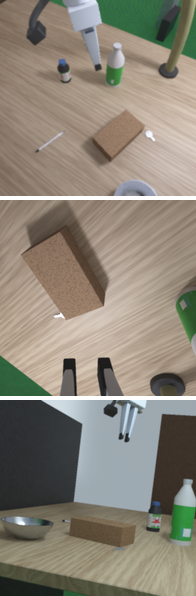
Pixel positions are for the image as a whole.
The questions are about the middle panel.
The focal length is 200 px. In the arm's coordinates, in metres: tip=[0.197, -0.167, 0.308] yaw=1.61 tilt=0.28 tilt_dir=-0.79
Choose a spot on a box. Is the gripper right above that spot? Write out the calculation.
Box: pixel (65, 274)
Going straight down, the gripper lands at: (107, 243)
Offset right in the image ≈ -0.075 m
Offset up in the image ≈ -0.047 m
Image right, in the arm's axes = (cos(yaw), sin(yaw)) = (cos(1.61), sin(1.61)) = (-0.039, 0.999)
Image up, in the arm's axes = (-sin(yaw), cos(yaw)) = (-0.999, -0.039)
Move = offset right × image right + offset up × image up = -0.075 × (-0.039, 0.999) + (-0.047) × (-0.999, -0.039) = (0.050, -0.073) m
New position = tip + move = (0.197, -0.167) + (0.050, -0.073) = (0.247, -0.240) m
Distance to move = √(0.050² + (-0.073)²) = 0.088 m
Lined up (within 0.02 m)? 0.088 ≥ 0.02, so no
